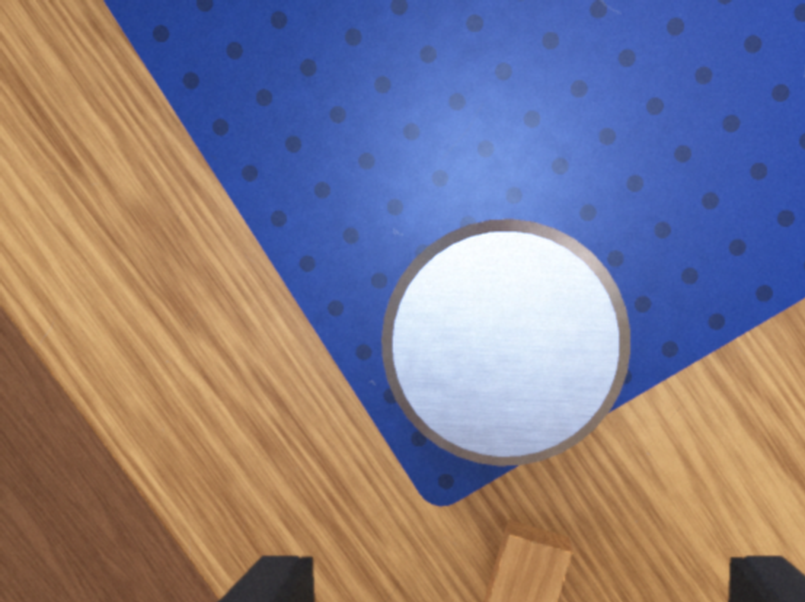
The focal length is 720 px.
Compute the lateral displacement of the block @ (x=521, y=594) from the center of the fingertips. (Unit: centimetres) 1.0 centimetres to the right, roughly.
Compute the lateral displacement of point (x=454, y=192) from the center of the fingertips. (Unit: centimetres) 2.0 centimetres to the left, roughly.
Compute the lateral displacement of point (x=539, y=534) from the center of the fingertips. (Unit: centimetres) 1.8 centimetres to the right, roughly.
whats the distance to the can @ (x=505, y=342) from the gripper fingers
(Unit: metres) About 0.100 metres straight-line.
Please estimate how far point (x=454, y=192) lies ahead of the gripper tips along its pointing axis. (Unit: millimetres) Close to 208 millimetres.
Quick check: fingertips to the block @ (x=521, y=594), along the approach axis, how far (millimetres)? Around 187 millimetres forward.
